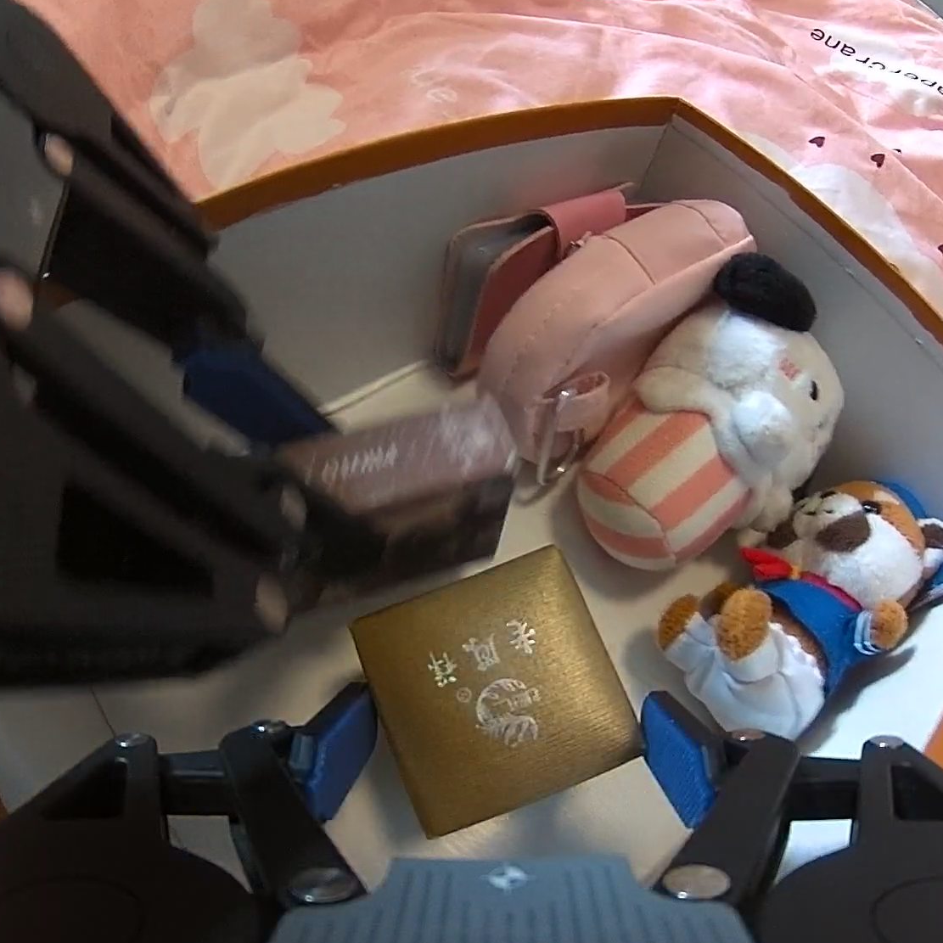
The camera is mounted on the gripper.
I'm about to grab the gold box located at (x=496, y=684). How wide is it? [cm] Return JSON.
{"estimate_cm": 5.2}

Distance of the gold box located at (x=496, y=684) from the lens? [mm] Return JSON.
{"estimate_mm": 137}

